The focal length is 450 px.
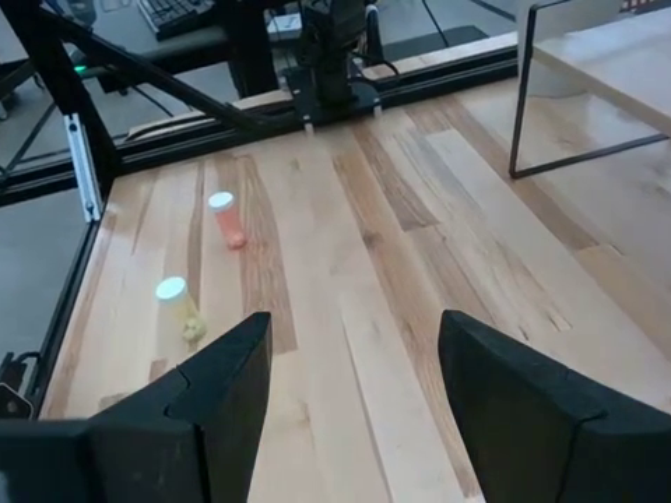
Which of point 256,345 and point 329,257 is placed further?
point 329,257

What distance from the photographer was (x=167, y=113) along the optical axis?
2.727 feet

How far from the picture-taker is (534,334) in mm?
371

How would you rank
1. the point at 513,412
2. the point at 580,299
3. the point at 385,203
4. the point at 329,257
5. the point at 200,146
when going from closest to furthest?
the point at 513,412 < the point at 580,299 < the point at 329,257 < the point at 385,203 < the point at 200,146

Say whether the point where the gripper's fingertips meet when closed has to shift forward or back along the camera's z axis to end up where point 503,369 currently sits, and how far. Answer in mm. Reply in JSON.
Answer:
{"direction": "back", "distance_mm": 33}

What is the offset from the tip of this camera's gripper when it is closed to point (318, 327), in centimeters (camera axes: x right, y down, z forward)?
(-2.1, 4.9, 30.1)

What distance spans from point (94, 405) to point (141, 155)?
44.4cm

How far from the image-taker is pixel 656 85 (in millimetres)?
337

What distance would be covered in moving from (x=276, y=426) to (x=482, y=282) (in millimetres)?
221

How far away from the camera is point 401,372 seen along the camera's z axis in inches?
14.33

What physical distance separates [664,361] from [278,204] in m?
0.409

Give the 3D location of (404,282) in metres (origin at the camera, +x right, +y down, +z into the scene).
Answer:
(0.065, 0.030, 0.434)

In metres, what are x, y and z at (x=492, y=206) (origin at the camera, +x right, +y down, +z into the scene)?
(0.168, -0.049, 0.498)

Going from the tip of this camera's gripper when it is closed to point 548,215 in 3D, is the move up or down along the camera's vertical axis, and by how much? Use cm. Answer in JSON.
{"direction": "up", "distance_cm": 5.6}

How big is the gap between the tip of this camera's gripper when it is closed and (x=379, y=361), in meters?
0.276

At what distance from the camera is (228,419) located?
0.069m

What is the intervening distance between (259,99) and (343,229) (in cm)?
42.5

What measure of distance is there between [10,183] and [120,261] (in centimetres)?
35.5

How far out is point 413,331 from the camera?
1.284ft

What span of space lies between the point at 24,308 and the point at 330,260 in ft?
1.214

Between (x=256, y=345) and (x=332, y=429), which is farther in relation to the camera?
(x=332, y=429)

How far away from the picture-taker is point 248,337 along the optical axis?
88 millimetres

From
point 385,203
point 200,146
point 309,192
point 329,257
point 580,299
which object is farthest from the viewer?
point 200,146

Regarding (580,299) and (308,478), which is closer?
(308,478)

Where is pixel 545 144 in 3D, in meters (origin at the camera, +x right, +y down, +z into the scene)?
(0.256, -0.131, 0.567)

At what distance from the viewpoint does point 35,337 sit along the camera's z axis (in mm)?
479

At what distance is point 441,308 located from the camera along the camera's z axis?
40.4cm
